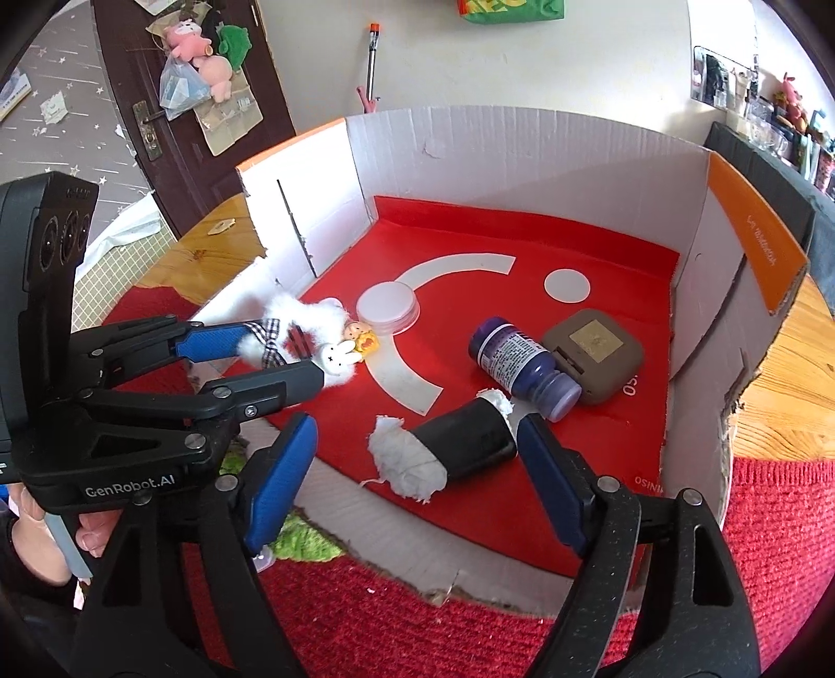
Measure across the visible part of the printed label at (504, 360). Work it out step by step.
Real span ≈ 2.6 cm
Edges: (490, 375), (528, 337)
Span in pixels = √((528 − 490)² + (375 − 337)²) = 54 px
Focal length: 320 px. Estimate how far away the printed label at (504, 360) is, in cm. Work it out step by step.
Depth = focal length × real span / span in pixels = 320 × 2.6 / 54 = 15.4 cm
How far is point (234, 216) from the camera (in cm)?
44.5
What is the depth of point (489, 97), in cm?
102.7
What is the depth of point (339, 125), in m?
0.223
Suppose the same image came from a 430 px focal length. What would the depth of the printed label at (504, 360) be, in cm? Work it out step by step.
Depth = focal length × real span / span in pixels = 430 × 2.6 / 54 = 20.7 cm
